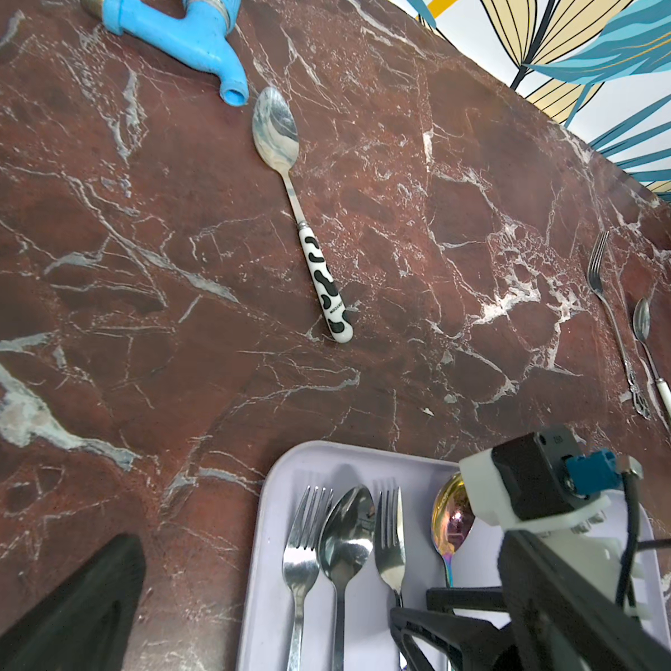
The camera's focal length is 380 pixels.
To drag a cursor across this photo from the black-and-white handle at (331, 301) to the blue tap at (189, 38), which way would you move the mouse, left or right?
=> left
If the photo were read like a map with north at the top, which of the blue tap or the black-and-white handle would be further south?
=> the black-and-white handle
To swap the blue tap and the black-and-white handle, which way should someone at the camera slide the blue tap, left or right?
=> right
